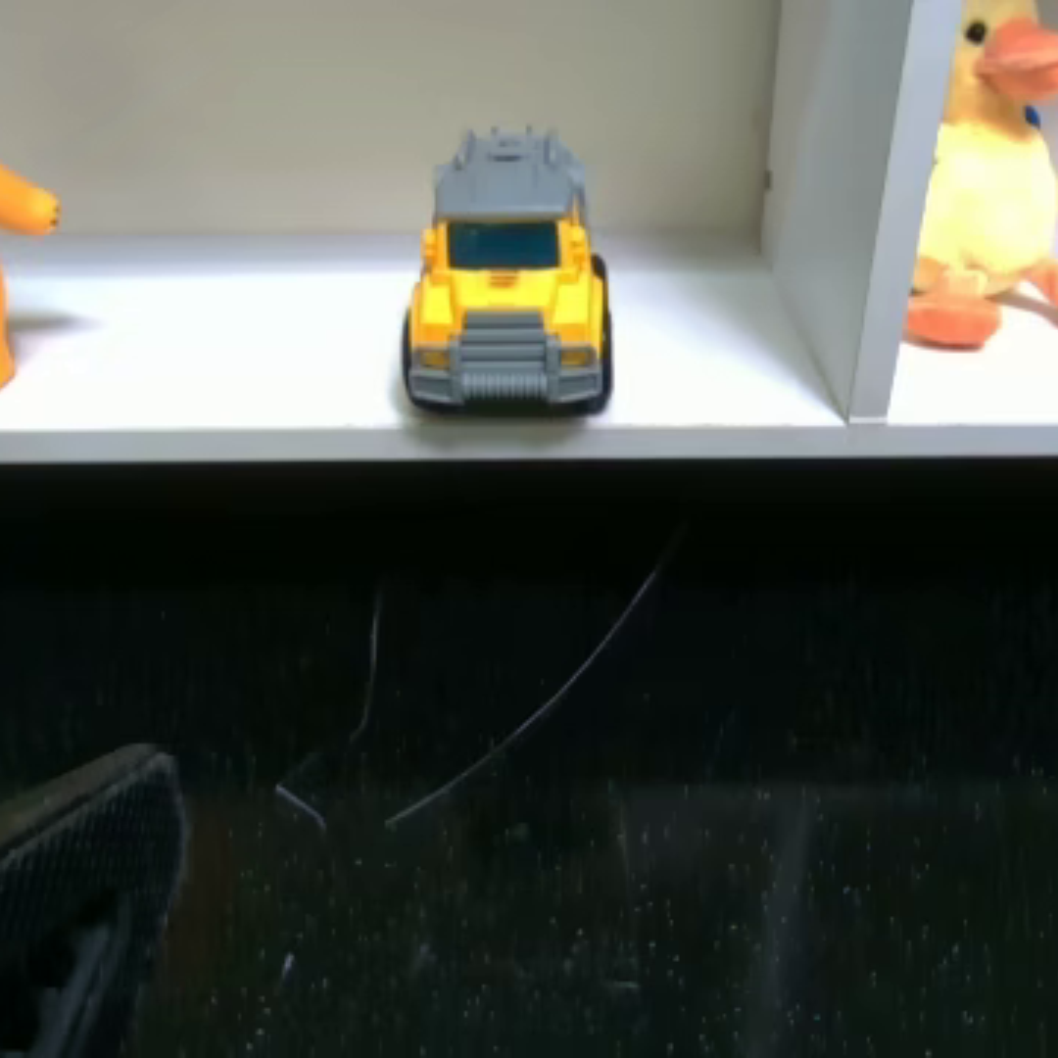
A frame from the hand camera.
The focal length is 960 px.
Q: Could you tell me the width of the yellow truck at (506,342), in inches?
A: The yellow truck at (506,342): about 2.1 inches.
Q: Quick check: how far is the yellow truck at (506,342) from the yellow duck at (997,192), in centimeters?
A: Somewhere around 19.5 centimeters.
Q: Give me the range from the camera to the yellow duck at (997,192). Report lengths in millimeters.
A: Approximately 337 millimeters.
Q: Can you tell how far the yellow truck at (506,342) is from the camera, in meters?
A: Approximately 0.267 meters.
